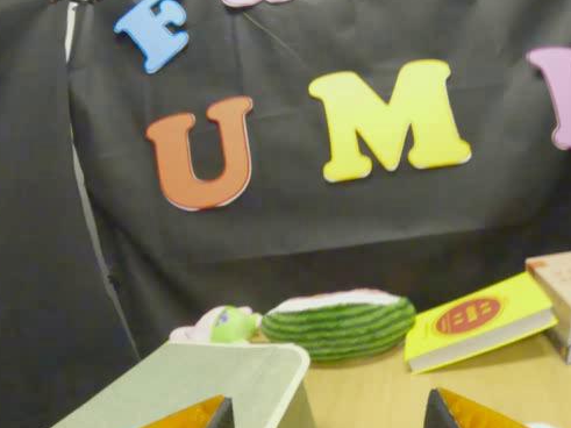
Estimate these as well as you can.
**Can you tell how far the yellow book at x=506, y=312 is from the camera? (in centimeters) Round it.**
60 cm

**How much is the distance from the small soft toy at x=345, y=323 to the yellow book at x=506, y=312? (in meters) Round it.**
0.29 m

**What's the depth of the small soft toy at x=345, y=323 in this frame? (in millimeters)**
660 mm

